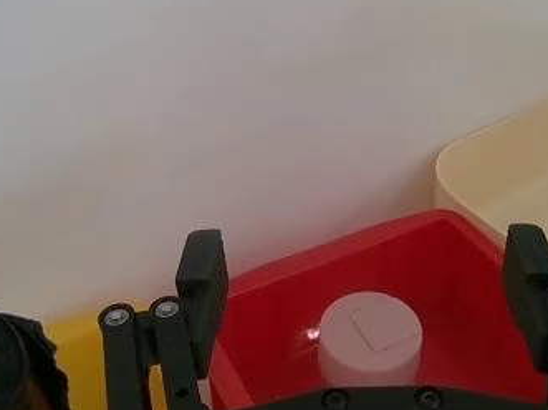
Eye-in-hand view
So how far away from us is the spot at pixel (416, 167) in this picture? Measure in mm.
About 459 mm from the camera.

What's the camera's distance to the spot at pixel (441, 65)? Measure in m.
0.420 m from the camera.

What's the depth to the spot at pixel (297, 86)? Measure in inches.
14.2 in.

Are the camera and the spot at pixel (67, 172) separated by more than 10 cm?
yes

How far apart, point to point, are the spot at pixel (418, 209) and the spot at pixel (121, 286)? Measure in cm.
About 23.2 cm.

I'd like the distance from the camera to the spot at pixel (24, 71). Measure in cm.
That's 27.2 cm.

